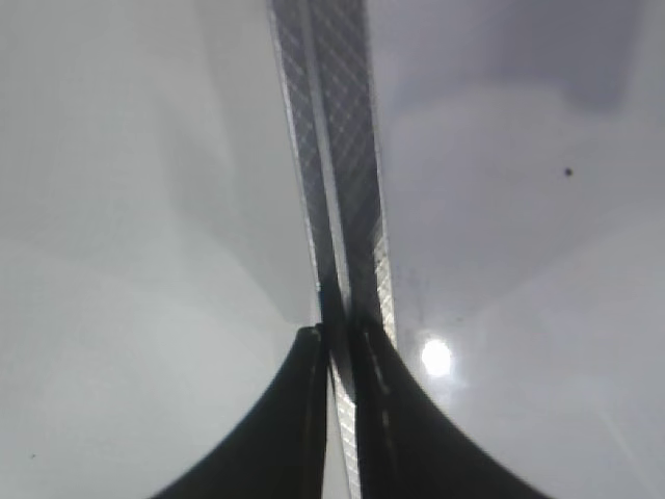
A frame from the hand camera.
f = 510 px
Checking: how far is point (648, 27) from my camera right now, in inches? Point (648, 27) sits about 4.8 in away.
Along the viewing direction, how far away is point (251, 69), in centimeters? Looks like 12.4 cm.
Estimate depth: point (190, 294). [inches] Roughly 6.0 in from the viewpoint.
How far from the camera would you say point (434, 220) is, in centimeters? Estimated at 14.4 cm.
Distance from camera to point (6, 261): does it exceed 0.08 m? Yes.
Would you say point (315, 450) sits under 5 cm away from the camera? No.
